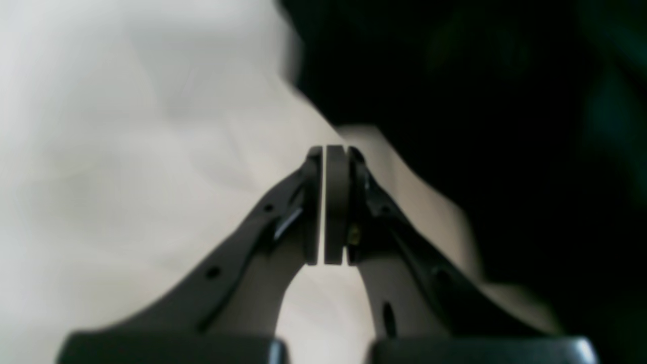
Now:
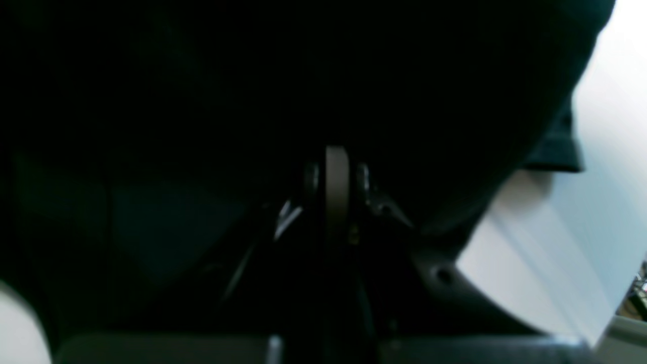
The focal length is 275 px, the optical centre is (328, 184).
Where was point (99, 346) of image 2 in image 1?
on the gripper
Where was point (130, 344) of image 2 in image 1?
on the gripper
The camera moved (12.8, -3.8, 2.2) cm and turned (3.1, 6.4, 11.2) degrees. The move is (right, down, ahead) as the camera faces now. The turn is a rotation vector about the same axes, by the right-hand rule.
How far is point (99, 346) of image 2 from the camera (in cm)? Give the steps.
Same point in image 1: it moves with the camera, so can't triangulate
Estimated depth: about 3.9 cm
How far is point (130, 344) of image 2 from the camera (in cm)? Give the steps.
Same point in image 1: it moves with the camera, so can't triangulate
Estimated depth: about 4.0 cm
